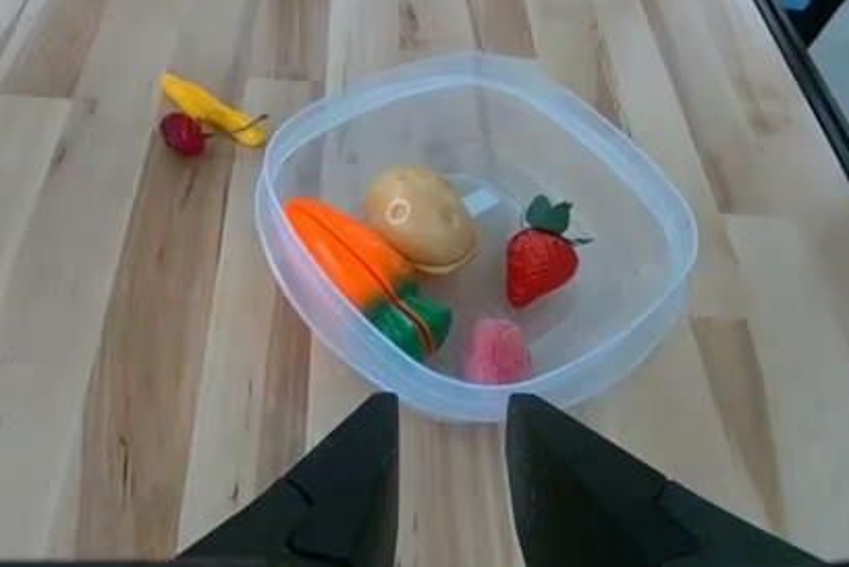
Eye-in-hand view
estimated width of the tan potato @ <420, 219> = 0.036 m.
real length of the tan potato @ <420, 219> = 0.055 m.
